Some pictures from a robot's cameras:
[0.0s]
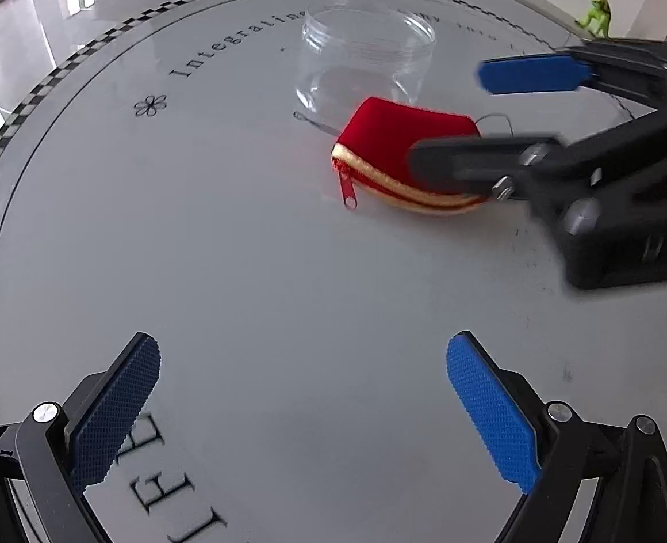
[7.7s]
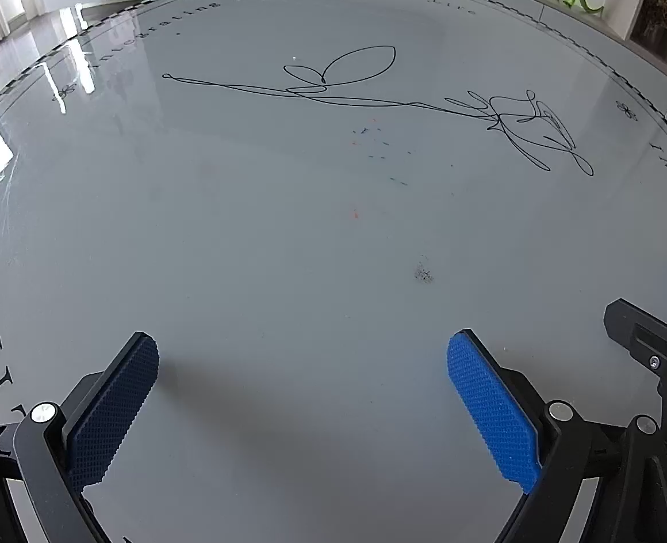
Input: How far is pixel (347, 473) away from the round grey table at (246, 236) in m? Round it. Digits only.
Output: 0.09
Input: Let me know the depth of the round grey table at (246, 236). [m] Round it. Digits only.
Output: 0.14
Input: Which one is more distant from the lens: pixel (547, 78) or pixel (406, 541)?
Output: pixel (547, 78)
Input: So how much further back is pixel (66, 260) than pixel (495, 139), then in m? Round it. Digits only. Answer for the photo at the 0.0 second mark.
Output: 0.05
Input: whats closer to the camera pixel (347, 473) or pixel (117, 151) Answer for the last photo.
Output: pixel (347, 473)
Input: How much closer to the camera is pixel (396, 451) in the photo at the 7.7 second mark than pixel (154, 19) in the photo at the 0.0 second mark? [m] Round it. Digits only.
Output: 0.15
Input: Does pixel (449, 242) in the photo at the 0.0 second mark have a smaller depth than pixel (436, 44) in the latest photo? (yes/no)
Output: yes
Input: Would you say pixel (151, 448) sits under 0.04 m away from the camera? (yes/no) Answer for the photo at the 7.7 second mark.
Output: no
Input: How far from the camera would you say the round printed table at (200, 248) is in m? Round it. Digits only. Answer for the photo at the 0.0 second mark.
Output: 0.16
